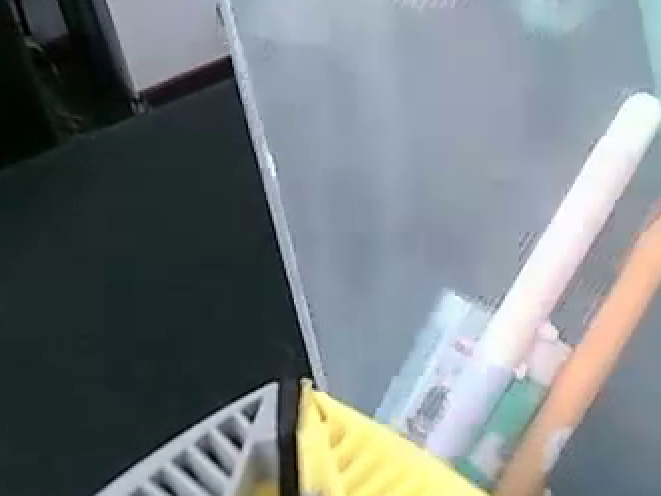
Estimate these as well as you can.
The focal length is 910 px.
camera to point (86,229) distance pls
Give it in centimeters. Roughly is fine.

It's about 44 cm away.

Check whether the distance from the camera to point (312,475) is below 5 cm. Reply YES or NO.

NO.

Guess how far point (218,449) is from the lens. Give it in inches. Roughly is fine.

About 4 in from the camera.

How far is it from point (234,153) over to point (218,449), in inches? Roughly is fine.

It comes to 14 in.

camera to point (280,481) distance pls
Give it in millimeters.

About 118 mm.

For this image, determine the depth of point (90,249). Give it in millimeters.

Roughly 424 mm from the viewpoint.

